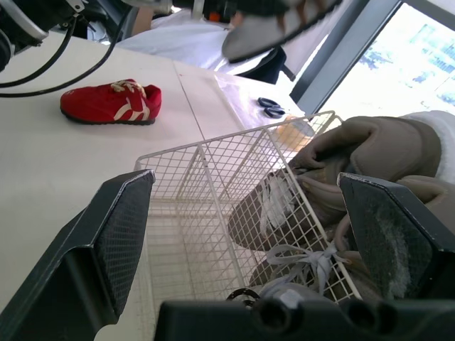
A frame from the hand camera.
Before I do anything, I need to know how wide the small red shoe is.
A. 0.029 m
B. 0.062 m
B
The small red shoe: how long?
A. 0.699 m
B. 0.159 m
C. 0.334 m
B
